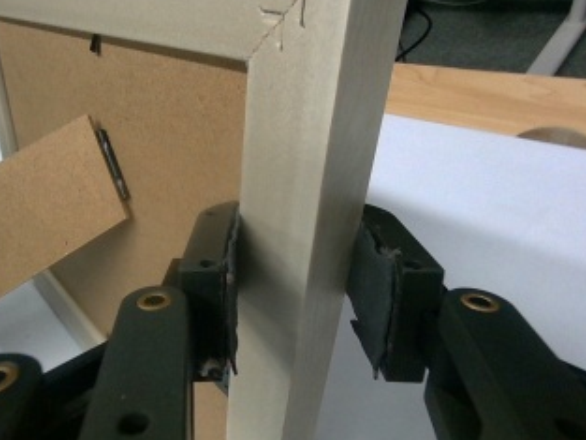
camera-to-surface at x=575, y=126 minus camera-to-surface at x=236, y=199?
~19.1 cm
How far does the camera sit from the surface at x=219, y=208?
~9.5 cm
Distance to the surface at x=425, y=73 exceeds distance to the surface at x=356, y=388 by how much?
~18.9 cm
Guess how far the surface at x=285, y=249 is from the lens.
~8.6 cm
